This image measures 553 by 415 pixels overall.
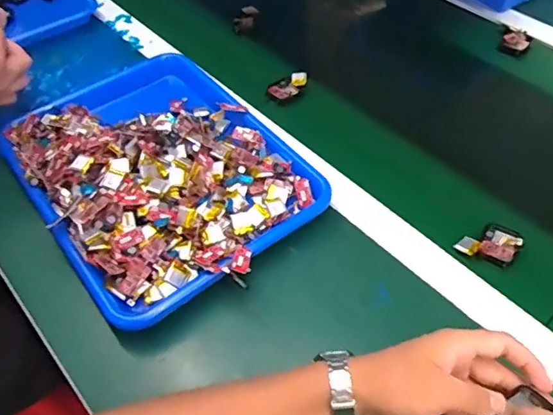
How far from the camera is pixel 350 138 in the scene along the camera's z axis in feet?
2.435

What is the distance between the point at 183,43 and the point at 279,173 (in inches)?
16.26

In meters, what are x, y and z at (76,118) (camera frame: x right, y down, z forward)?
(-0.224, -0.100, 0.584)

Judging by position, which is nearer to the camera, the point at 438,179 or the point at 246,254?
the point at 246,254

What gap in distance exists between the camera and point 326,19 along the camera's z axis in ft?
3.177

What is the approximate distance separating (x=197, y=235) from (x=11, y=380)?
338 mm

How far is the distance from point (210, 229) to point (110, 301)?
11.0cm

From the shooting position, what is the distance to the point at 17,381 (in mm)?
635

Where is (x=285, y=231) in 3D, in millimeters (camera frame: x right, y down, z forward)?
(8, 23, 491)

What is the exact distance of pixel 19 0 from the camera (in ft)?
2.655

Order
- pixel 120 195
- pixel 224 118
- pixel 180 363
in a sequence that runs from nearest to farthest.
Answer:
pixel 180 363
pixel 120 195
pixel 224 118

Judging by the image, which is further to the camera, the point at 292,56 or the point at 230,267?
the point at 292,56

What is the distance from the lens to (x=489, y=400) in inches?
14.19

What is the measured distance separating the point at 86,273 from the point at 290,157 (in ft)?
0.759

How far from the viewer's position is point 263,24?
908 millimetres

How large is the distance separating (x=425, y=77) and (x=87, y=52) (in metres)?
0.484

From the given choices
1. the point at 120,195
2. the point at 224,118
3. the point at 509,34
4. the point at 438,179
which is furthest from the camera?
the point at 438,179

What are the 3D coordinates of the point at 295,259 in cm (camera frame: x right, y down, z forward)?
(1.8, 4.8, 47.3)

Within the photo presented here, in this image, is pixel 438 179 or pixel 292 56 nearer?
pixel 438 179

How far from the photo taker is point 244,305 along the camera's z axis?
44.9cm

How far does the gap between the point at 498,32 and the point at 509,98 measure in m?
0.095

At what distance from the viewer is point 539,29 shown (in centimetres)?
72.7

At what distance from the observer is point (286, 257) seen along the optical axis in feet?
1.553
